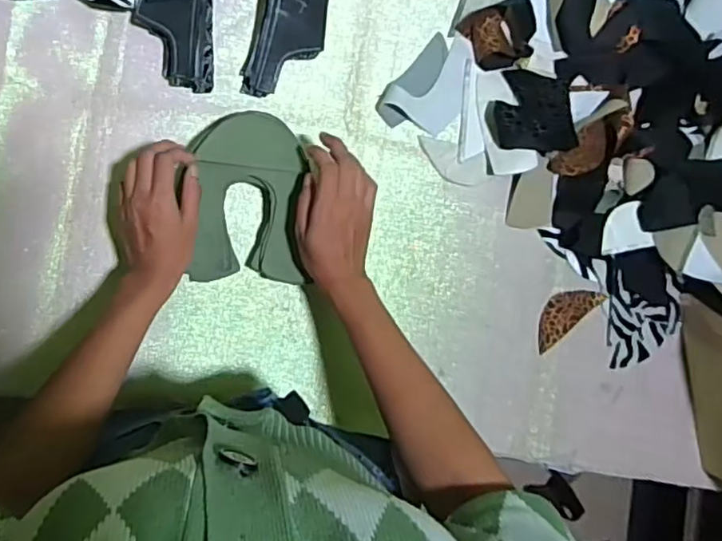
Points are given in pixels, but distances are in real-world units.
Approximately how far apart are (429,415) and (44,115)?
0.474m

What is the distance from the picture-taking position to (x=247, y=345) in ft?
2.152

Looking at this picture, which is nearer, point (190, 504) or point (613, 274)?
point (190, 504)

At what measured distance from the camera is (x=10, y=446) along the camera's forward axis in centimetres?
39.2

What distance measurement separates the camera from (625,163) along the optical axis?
742mm

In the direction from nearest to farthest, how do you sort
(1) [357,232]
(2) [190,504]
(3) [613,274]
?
1. (2) [190,504]
2. (1) [357,232]
3. (3) [613,274]

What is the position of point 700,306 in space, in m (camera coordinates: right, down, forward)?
(0.370, 0.033, 0.750)

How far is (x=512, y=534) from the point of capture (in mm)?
401

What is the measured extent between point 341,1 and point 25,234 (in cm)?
42.9

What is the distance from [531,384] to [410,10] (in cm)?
44.8

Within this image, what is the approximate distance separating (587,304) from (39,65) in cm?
66.4

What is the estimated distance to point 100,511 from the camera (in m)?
0.268

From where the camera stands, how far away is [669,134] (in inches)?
29.13

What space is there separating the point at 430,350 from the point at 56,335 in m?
0.411

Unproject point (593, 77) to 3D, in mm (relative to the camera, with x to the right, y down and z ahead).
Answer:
(260, -224, 711)

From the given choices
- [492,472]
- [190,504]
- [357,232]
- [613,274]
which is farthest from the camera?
[613,274]

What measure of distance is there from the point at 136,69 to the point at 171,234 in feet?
0.674

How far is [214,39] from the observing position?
2.002 ft

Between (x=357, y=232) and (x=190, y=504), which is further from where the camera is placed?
(x=357, y=232)

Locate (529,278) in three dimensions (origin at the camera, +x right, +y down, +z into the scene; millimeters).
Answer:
(187, 4, 731)

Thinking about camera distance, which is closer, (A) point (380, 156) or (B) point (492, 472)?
(B) point (492, 472)

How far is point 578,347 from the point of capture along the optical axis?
75.4cm

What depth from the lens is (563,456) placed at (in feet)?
2.489
